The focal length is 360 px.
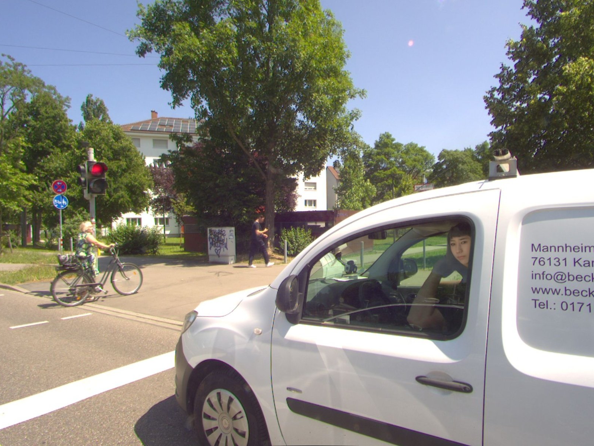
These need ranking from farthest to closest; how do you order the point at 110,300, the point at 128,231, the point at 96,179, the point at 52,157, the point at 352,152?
the point at 52,157
the point at 128,231
the point at 352,152
the point at 96,179
the point at 110,300

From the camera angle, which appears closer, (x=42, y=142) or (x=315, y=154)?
(x=315, y=154)

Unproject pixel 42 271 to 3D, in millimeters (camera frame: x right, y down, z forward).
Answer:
(-7902, 1446, 11621)

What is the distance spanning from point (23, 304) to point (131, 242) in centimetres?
1262

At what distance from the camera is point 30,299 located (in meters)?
8.36

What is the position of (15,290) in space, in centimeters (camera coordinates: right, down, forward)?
(-730, 168, 974)

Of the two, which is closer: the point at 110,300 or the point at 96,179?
the point at 110,300

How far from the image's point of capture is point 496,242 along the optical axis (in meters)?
1.52

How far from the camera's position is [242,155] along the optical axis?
15.8 m

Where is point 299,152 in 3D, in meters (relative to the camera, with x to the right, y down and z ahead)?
(0.13, -2.89, 15.62)

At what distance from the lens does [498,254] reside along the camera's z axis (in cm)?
148

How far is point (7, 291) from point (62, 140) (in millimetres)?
30591

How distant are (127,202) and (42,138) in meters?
11.9

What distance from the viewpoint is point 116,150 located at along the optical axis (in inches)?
1189

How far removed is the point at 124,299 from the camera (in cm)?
806

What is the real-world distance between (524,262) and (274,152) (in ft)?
47.4

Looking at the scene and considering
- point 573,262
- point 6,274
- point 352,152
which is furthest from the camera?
point 352,152

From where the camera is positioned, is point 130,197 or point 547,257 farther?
point 130,197

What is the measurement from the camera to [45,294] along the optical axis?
890 cm

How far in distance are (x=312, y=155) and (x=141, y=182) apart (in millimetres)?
20106

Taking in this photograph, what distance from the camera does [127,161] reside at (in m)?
30.7

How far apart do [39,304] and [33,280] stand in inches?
137

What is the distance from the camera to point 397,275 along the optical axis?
10.9ft
